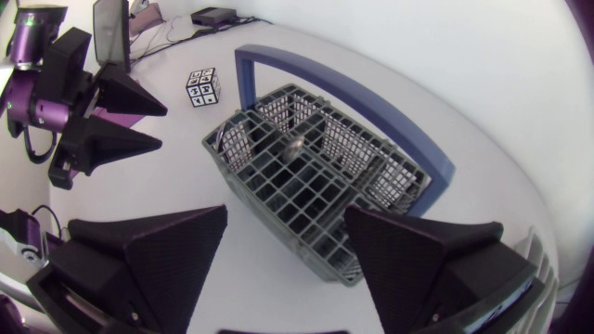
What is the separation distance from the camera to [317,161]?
0.206 metres

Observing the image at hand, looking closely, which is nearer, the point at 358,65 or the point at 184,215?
the point at 184,215

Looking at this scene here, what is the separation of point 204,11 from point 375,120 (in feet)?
3.451

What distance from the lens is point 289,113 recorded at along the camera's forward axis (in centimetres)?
25.6

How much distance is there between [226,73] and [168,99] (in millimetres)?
169

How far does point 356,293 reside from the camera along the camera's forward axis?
22.9 centimetres

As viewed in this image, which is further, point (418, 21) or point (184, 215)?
point (418, 21)

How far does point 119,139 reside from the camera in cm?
13.1

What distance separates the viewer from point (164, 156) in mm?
362

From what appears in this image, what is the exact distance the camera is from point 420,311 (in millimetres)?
42

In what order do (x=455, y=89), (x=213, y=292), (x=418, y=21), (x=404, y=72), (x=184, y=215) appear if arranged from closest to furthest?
1. (x=184, y=215)
2. (x=213, y=292)
3. (x=418, y=21)
4. (x=455, y=89)
5. (x=404, y=72)

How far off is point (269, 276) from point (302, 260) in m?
0.050

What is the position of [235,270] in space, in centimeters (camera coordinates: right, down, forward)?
(-7.3, 15.6, 25.2)

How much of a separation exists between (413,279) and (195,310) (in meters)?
0.293

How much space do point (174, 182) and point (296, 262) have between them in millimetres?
243

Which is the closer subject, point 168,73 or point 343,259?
point 343,259

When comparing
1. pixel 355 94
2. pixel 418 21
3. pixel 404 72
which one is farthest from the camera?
pixel 404 72

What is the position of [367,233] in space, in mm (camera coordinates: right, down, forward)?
(34, 33, 82)

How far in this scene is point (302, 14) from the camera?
61.5cm

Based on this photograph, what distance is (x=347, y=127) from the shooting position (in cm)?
24.4

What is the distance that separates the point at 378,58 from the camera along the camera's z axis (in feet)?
1.781

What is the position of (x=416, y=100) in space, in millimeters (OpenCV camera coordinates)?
(318, -139, 445)

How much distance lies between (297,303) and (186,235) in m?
0.235
